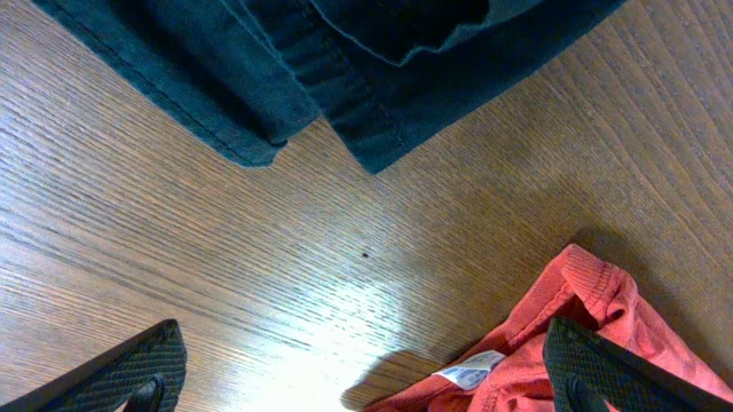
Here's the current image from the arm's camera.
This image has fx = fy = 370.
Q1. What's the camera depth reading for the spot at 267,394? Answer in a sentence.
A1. The depth is 201 mm.

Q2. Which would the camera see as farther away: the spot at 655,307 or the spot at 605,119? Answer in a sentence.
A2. The spot at 655,307 is the more distant one.

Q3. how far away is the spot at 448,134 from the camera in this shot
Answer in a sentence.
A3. It's roughly 140 mm from the lens.

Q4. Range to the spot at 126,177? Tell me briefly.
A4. About 131 mm from the camera.

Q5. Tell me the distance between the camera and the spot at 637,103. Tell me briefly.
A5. Roughly 144 mm.

